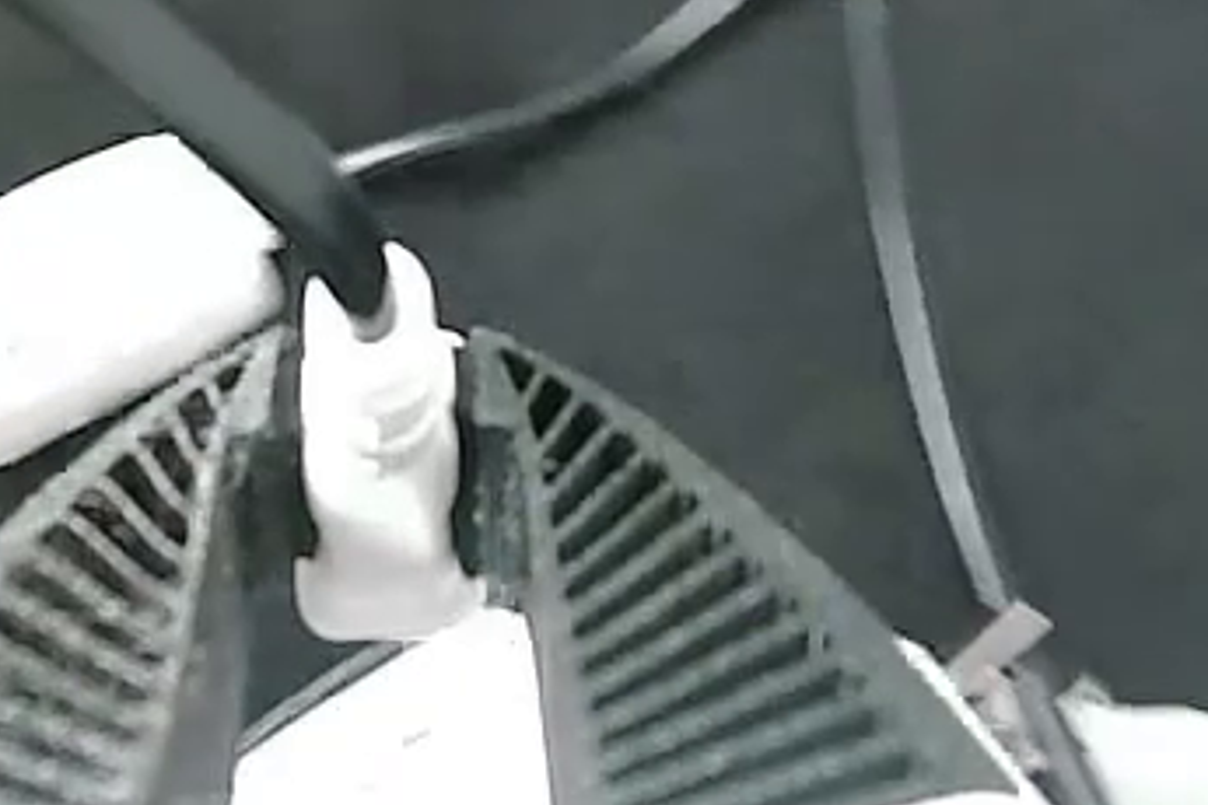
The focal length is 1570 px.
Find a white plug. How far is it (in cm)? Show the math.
Pixel: (383, 526)
Opposite edges: (302, 444), (460, 444)
Span in pixels = 460 - 302 = 158 px
Actual span ~ 1.3 cm
Distance = focal length * actual span / span in pixels = 1570 * 1.3 / 158 = 12.9 cm
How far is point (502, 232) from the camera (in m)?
0.24
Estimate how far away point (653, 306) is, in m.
0.23
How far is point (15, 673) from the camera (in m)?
0.09
